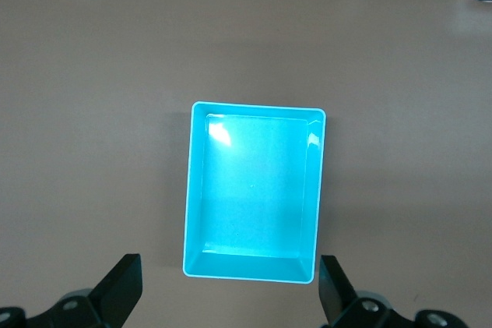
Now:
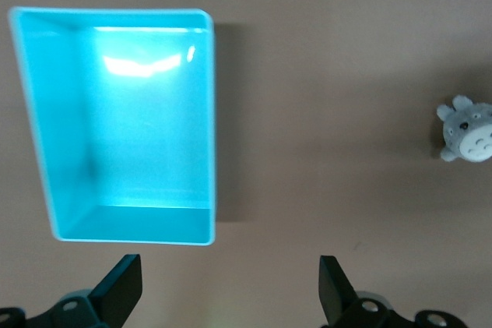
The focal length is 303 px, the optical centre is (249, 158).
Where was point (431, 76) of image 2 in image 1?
[466, 159]
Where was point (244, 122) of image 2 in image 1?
[327, 188]
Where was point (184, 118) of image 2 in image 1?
[281, 182]
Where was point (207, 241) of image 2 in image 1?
[306, 280]
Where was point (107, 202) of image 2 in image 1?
[210, 249]
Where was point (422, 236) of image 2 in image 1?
[472, 291]
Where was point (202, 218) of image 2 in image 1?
[293, 264]
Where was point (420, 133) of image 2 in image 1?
[462, 202]
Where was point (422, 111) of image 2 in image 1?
[461, 185]
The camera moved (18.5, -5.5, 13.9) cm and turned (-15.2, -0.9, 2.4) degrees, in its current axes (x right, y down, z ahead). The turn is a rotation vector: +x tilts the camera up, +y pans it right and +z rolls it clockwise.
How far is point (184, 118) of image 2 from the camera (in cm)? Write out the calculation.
Same point in image 1: (281, 182)
Lens distortion: small
Without the rotation = (281, 182) rotated by (15.2, 0.9, -2.4) degrees = (286, 99)
Shift in x = 286 - 184 = 102 px
Pixels from centre = 286 - 249 = 37 px
Depth = (focal length × move right - pixels from centre × move ahead) / shift = (303 × 18.5 - 37 × 13.9) / 102 = (5605.5 - 514.3) / 102 = 5091.2 / 102 = 49.9 cm
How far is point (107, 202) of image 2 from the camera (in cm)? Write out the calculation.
Same point in image 1: (210, 249)
Lens distortion: small
Without the rotation = (210, 249) rotated by (15.2, 0.9, -2.4) degrees = (218, 167)
Shift in x = 218 - 107 = 111 px
Pixels from centre = 218 - 249 = -31 px
Depth = (focal length × move right - pixels from centre × move ahead) / shift = (303 × 18.5 - (-31) × 13.9) / 111 = (5605.5 - (-430.9)) / 111 = 6036.4 / 111 = 54.4 cm
